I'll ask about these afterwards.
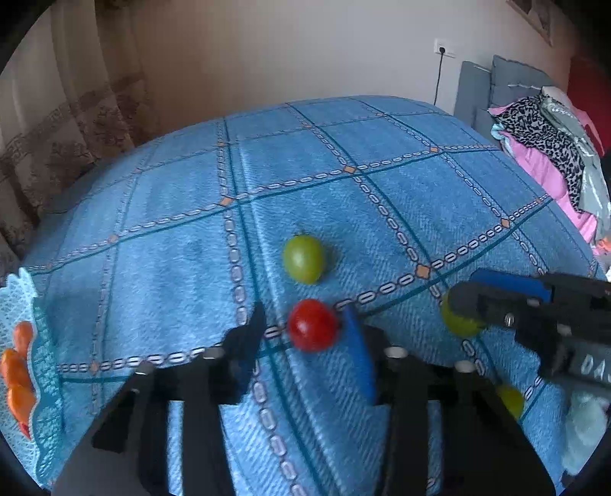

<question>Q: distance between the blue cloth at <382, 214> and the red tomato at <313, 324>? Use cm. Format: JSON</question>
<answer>{"estimate_cm": 11.8}</answer>
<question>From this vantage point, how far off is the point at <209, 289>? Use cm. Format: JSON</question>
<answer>{"estimate_cm": 15.1}</answer>
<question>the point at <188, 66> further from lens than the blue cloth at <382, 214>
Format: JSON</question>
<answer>{"estimate": true}</answer>
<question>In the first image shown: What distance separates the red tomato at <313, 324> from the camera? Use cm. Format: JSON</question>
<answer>{"estimate_cm": 11.2}</answer>
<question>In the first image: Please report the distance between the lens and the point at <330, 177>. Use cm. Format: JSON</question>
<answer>{"estimate_cm": 22.2}</answer>
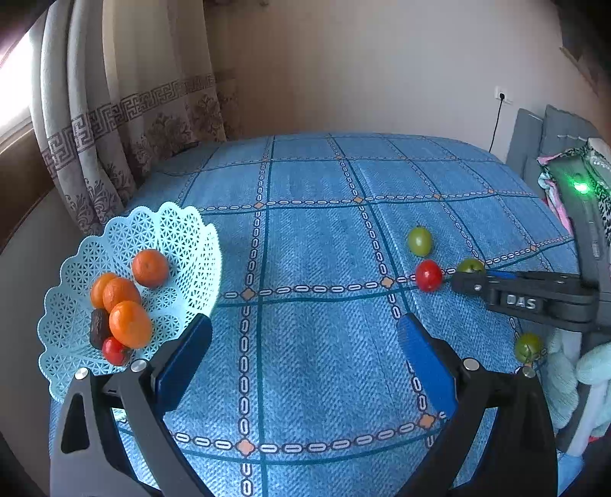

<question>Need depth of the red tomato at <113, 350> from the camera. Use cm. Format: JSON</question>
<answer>{"estimate_cm": 13.3}</answer>
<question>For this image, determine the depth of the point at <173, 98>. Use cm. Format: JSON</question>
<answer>{"estimate_cm": 42.0}</answer>
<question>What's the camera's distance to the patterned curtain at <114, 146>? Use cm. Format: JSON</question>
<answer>{"estimate_cm": 25.6}</answer>
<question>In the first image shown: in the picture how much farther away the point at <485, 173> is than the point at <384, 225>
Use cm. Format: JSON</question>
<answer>{"estimate_cm": 4.1}</answer>
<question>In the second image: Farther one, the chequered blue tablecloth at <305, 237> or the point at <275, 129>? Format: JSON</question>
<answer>{"estimate": "point at <275, 129>"}</answer>
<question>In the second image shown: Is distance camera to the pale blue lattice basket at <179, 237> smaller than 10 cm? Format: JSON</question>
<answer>{"estimate": false}</answer>
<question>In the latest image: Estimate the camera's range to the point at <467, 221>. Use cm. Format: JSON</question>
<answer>{"estimate_cm": 26.4}</answer>
